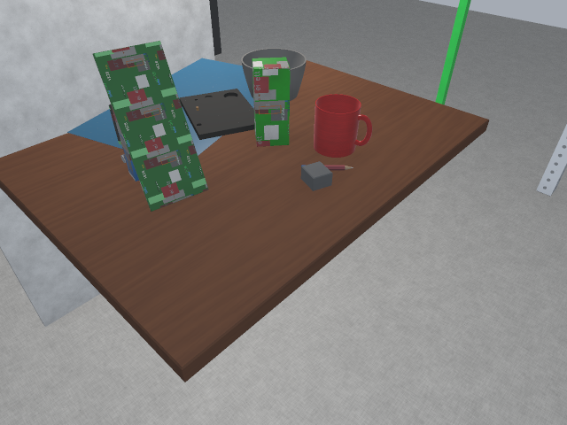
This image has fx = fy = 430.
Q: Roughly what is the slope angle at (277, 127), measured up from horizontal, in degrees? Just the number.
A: 90
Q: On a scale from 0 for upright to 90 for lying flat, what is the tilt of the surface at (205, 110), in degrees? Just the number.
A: 90
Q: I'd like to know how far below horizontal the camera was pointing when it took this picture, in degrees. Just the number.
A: 39
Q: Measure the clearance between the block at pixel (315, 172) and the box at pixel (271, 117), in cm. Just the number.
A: 11.3
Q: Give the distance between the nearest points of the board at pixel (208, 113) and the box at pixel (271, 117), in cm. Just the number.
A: 1.5
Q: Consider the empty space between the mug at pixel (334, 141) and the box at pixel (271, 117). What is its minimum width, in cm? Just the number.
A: 4.7
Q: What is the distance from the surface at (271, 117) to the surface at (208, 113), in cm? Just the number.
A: 18.5
